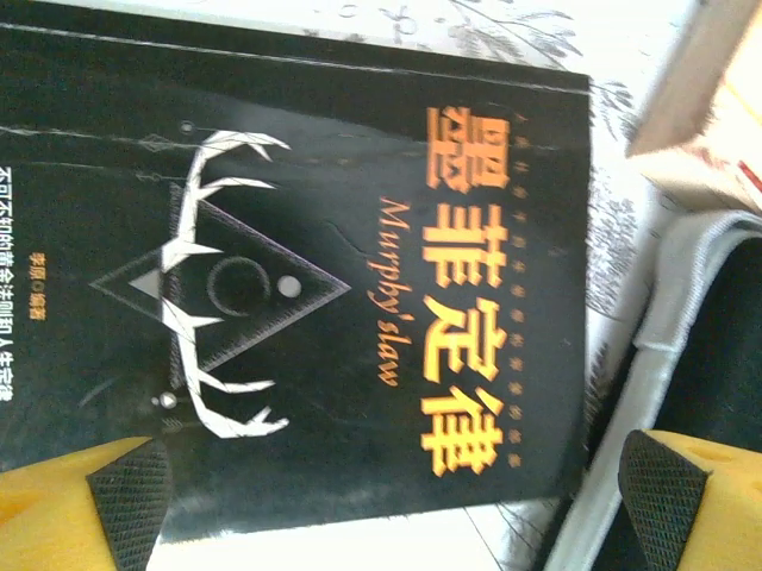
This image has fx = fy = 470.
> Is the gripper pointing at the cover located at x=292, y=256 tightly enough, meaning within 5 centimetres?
Yep
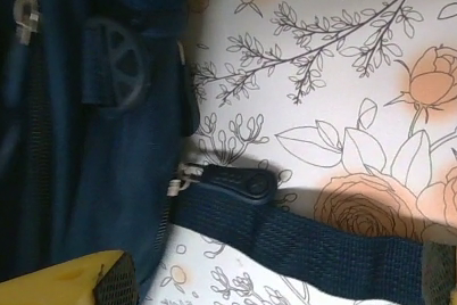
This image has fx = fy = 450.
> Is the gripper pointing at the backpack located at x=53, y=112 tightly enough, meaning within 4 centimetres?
Nope
